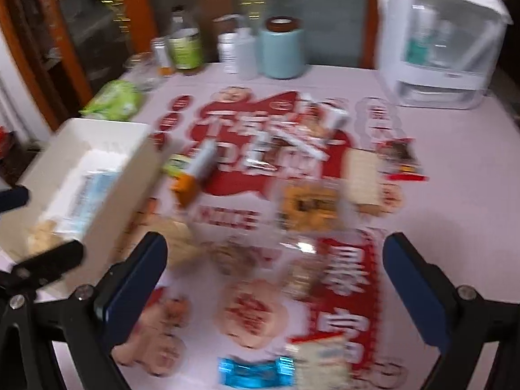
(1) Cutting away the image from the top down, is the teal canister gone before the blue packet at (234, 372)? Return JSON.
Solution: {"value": "yes"}
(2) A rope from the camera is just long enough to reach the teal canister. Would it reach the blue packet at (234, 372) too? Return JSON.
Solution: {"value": "yes"}
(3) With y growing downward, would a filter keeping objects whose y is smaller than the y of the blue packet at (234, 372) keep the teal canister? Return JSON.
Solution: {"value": "yes"}
